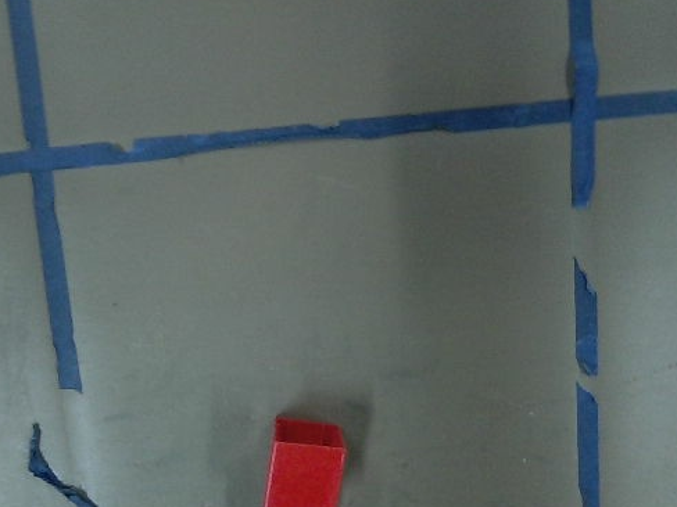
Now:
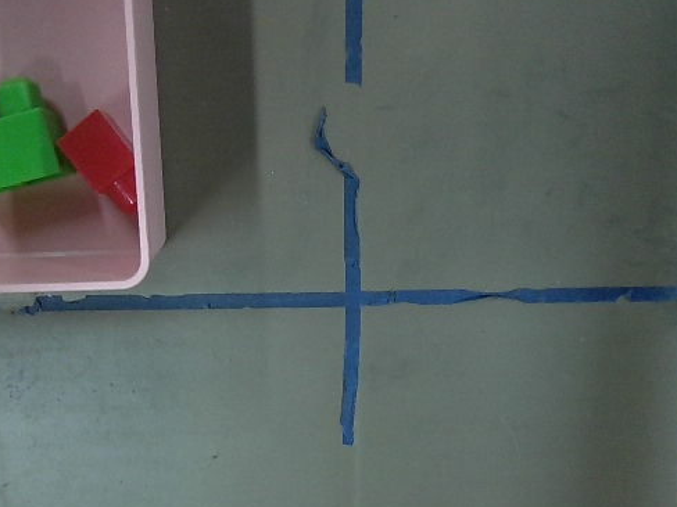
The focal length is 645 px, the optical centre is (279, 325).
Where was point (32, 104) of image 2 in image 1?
out of view
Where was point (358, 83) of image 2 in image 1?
[78, 390]
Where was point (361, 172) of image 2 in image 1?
[98, 496]
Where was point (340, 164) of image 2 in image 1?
[68, 488]
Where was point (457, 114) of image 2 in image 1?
[214, 417]
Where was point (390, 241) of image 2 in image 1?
out of view
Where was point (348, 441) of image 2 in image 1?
out of view
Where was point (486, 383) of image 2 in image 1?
out of view
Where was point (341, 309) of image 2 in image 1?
out of view
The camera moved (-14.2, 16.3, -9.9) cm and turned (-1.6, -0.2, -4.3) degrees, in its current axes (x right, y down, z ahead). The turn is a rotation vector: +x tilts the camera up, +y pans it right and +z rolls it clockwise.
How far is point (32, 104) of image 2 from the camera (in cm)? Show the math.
Same point in image 1: out of view, so can't triangulate
Depth ≈ 37.5 cm
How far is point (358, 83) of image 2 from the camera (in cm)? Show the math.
Same point in image 1: (78, 390)
Lens distortion: small
Without the rotation = (78, 390) rotated by (1.6, 0.2, 4.3) degrees = (77, 357)
Parallax in x = 77 − 358 = -281 px
Pixels from centre = 77 − 279 = -202 px
Depth = (focal length × move right − pixels from centre × move ahead) / parallax = (645 × (-14.2) − (-202) × (-9.9)) / (-281) = (-9159 − 1999.8) / (-281) = -11158.8 / (-281) = 39.7 cm
